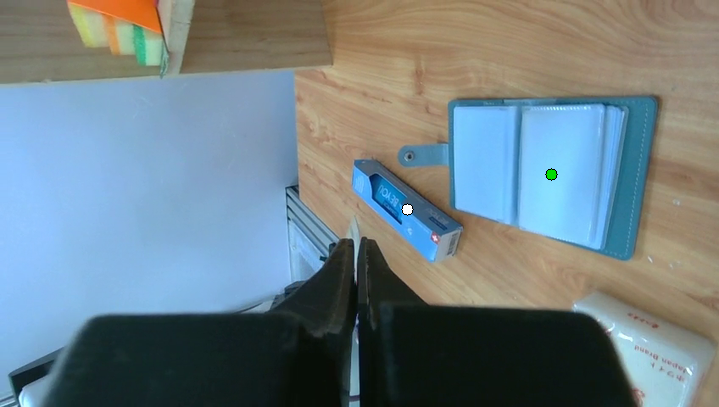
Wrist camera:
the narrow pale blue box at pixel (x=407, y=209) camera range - 38.2 cm
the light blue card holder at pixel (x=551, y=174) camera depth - 26.0 cm
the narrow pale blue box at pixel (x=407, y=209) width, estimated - 4.7 cm
